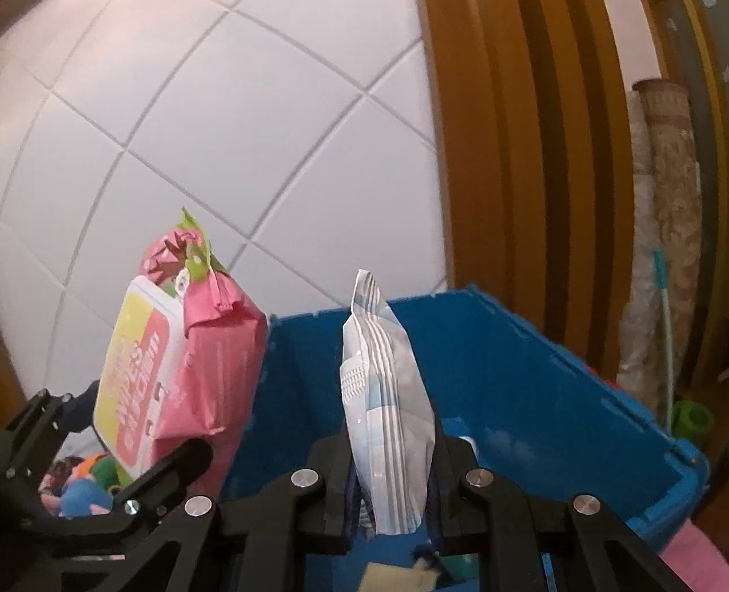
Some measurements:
Q1. Estimate depth: the spot at pixel column 662, row 276. (in centimetres)
A1. I'd estimate 68.9 centimeters.

Q2. If I'm looking through this camera, how far away is the spot at pixel column 561, row 216? (in centimetres)
A2. I'd say 65.6 centimeters.

Q3. Need to know if the spot at pixel column 540, row 328 is further from the camera than the spot at pixel column 154, row 272.
A3. Yep

Q4. Tell me the distance from the viewpoint to the spot at pixel column 153, row 354. (in centimetres)
A4. The spot at pixel column 153, row 354 sits about 13.2 centimeters away.

